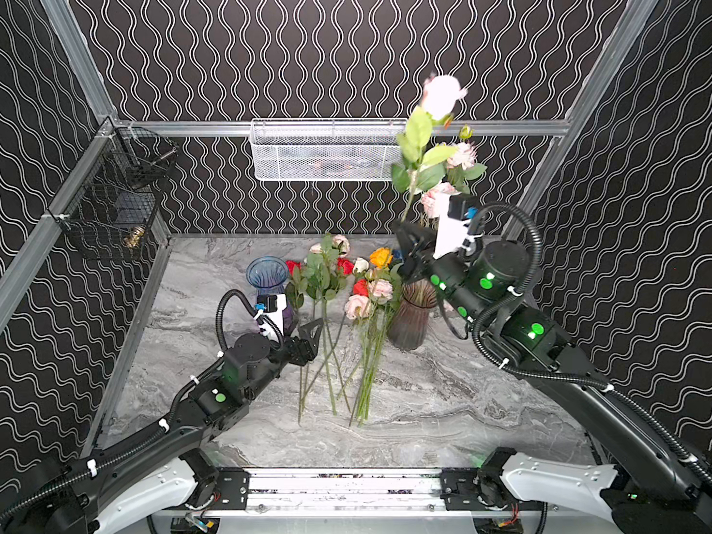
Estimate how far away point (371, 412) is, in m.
0.863
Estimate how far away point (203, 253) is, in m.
1.176
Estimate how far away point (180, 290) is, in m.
1.086
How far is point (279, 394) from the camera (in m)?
0.889
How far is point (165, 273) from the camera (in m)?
1.129
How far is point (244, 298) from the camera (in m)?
0.600
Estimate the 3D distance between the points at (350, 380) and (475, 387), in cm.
31.1
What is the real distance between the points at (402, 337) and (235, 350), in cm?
49.7
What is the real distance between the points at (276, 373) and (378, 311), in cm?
45.1
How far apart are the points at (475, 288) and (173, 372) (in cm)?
77.2
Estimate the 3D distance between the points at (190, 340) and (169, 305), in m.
0.140
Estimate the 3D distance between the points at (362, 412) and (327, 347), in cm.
19.1
